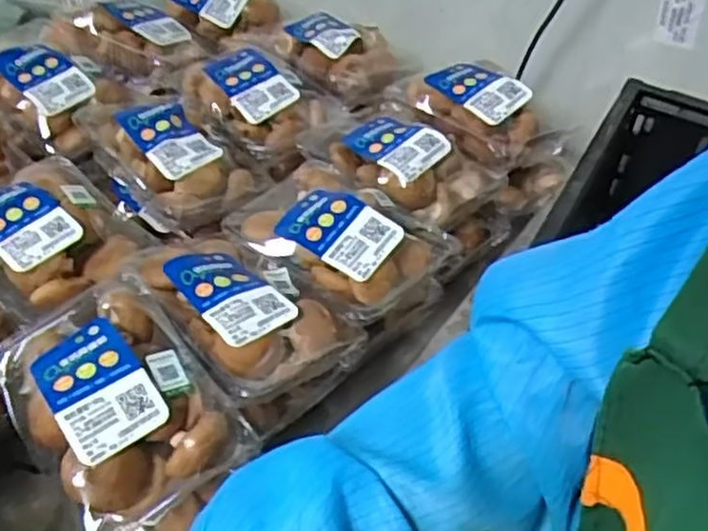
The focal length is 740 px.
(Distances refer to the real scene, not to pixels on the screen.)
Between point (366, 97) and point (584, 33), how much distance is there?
286 mm

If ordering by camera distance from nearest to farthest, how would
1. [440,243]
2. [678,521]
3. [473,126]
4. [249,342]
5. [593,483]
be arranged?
[678,521], [593,483], [249,342], [440,243], [473,126]

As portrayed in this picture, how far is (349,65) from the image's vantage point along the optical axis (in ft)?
2.797

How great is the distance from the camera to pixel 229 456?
0.512 meters

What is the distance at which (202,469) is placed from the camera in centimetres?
48.5

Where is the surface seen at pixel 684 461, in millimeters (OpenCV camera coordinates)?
(101, 59, 223)

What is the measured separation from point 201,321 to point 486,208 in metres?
0.363

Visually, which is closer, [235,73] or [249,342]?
[249,342]

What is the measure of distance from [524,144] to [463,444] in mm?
494

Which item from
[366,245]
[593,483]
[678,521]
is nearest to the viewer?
[678,521]

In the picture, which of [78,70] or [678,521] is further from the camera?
[78,70]

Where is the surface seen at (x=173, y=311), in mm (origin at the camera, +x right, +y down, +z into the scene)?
(-141, 36, 576)

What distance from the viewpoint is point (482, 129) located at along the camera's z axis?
30.26 inches

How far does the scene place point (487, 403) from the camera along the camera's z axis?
33.4cm

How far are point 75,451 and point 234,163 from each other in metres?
0.364

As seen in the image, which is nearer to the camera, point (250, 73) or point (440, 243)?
point (440, 243)

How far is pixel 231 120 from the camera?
0.787 metres

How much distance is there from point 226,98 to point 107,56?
0.665 feet

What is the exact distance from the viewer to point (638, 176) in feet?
2.725

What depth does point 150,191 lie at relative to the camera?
2.268 feet

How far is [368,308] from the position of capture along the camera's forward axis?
570mm

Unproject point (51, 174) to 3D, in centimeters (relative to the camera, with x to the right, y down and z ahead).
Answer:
(-27.1, -8.2, 66.4)
